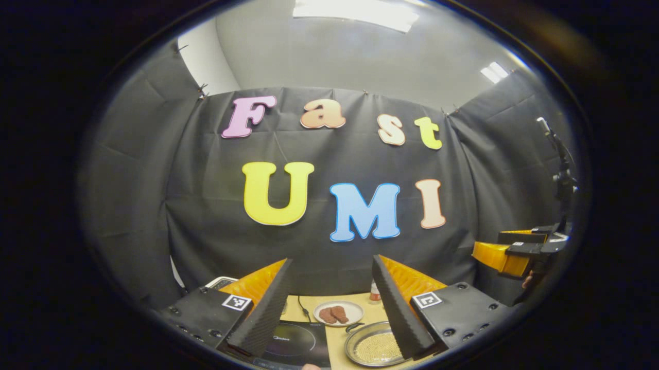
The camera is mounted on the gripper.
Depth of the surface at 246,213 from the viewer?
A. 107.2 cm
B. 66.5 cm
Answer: B.
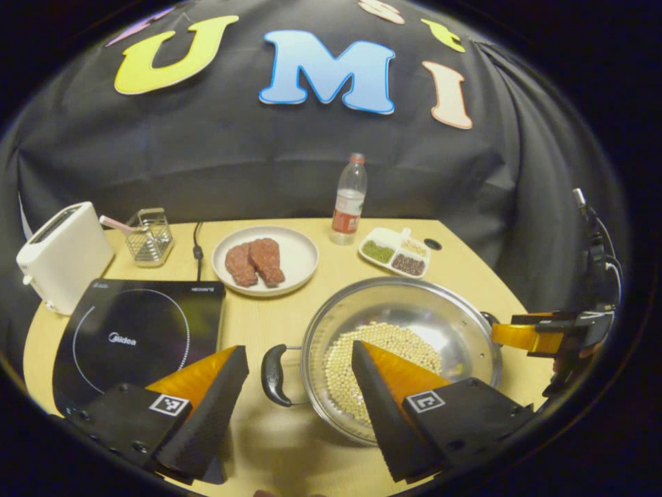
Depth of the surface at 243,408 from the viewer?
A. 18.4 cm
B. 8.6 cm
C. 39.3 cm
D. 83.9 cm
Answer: A.
